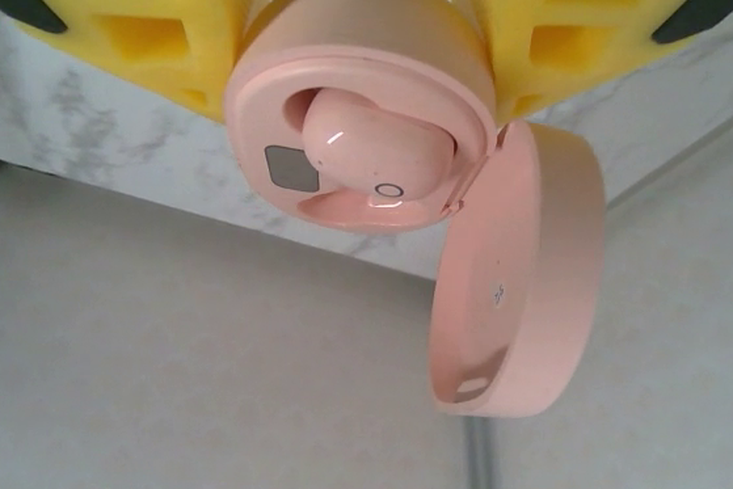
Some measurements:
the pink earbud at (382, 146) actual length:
21 mm
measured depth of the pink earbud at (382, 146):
65 mm
